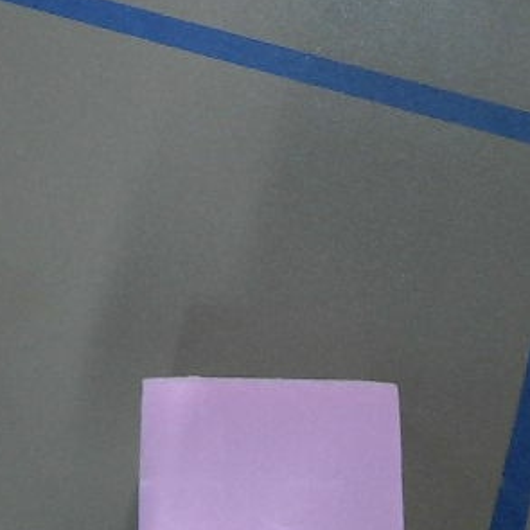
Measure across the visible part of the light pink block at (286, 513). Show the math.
Actual size: about 5.9 cm
Edge pixels: (141, 513), (401, 513)
Size in the image = 401 - 141 = 260 px
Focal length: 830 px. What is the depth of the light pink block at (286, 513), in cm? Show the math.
Distance from the camera = focal length * actual size / size in the image = 830 * 5.9 / 260 = 18.8 cm
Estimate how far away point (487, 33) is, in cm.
27.4
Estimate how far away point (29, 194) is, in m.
0.267
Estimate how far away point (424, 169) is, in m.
0.266
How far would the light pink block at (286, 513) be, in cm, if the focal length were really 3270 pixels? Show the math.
Distance from the camera = focal length * actual size / size in the image = 3270 * 5.9 / 260 = 74.2 cm
